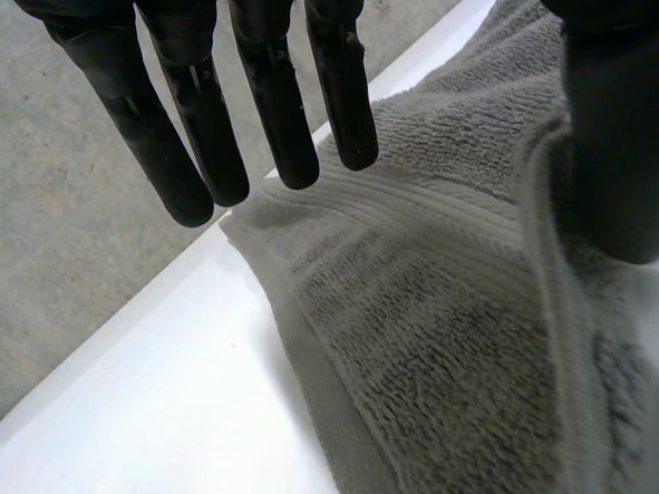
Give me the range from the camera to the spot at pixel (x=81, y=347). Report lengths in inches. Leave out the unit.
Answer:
21.0
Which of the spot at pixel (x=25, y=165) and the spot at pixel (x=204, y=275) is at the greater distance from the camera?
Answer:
spot at pixel (x=25, y=165)
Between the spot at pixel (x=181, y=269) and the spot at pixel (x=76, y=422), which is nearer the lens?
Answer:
spot at pixel (x=76, y=422)
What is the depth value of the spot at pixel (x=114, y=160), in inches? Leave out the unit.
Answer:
21.3
